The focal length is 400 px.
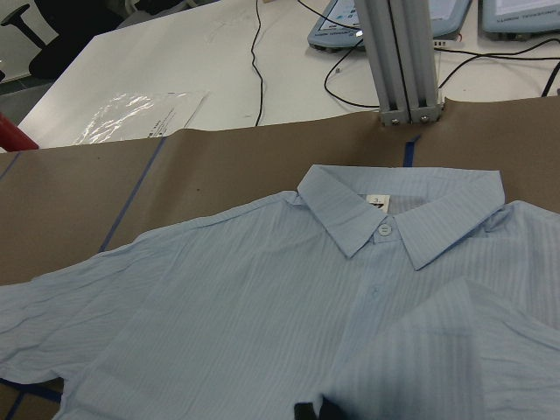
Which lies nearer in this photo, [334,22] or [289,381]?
[289,381]

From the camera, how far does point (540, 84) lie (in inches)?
22.62

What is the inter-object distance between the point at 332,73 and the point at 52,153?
0.57m

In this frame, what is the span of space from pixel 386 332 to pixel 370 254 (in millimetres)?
184

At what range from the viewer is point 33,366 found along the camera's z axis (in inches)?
18.66

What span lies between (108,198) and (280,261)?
339 mm

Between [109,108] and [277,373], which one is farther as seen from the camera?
[109,108]

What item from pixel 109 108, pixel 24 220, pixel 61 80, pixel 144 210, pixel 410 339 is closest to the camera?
pixel 410 339

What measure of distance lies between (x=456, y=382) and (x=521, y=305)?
138 millimetres

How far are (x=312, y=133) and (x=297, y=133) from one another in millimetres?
23

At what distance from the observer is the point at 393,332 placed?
0.22 metres

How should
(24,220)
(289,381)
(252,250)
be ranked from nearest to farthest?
(289,381) → (252,250) → (24,220)

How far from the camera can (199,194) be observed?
21.67 inches

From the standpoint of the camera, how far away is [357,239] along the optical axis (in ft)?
1.35

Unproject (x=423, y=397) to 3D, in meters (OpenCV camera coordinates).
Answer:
(0.071, 0.094, 0.201)

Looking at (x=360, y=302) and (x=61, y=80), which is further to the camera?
(x=61, y=80)

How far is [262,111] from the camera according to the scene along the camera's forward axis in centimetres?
79.3

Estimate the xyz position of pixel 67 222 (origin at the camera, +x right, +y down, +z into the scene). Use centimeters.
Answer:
(-33.2, 2.2, 62.9)

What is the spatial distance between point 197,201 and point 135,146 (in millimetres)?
221

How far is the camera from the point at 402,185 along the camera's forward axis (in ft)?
1.41

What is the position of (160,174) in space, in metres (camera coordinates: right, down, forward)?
(-0.181, -0.051, 0.608)

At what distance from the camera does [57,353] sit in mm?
472

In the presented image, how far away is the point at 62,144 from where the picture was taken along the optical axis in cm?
103.1
